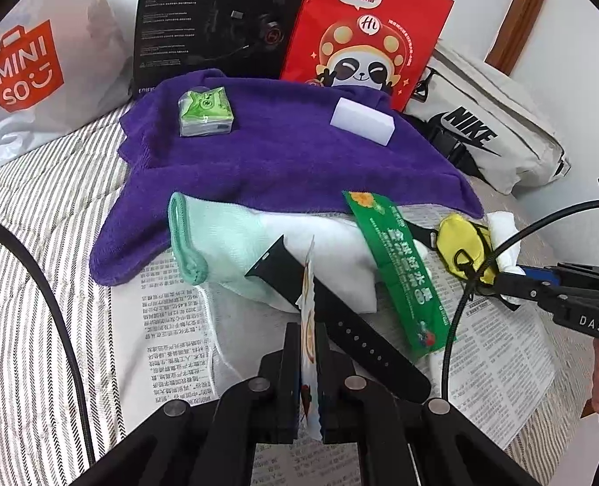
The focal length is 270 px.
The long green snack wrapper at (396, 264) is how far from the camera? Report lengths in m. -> 0.168 m
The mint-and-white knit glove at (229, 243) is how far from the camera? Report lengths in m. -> 0.160 m
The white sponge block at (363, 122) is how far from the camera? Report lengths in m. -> 0.320 m
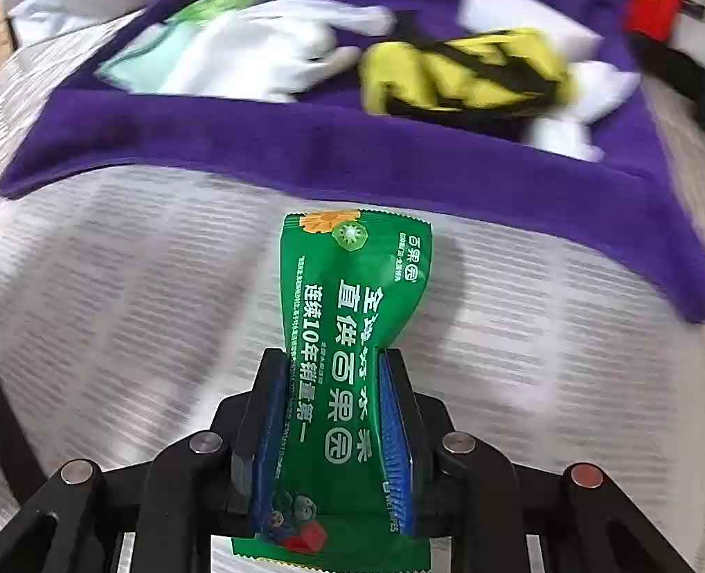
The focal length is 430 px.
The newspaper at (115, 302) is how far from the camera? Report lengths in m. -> 0.162 m
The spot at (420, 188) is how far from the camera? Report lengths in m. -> 0.173 m
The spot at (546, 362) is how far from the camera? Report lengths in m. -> 0.144 m
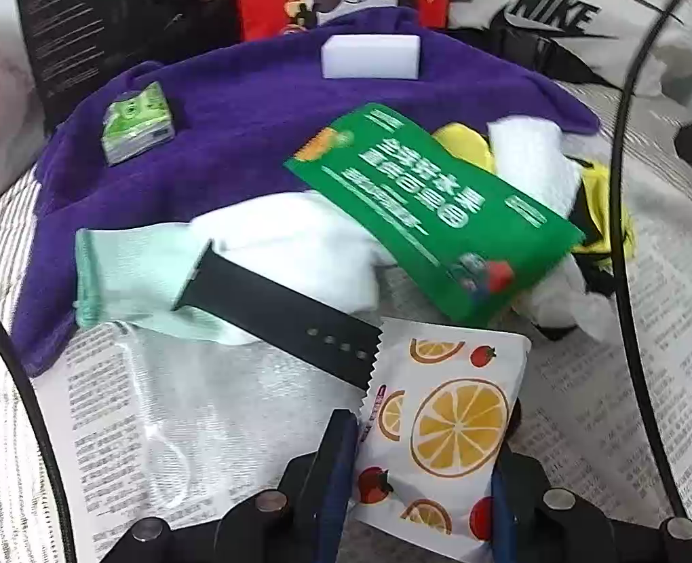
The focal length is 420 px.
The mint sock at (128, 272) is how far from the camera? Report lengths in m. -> 0.163 m
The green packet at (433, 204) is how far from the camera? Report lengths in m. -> 0.151 m
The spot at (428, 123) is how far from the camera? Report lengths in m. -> 0.237 m
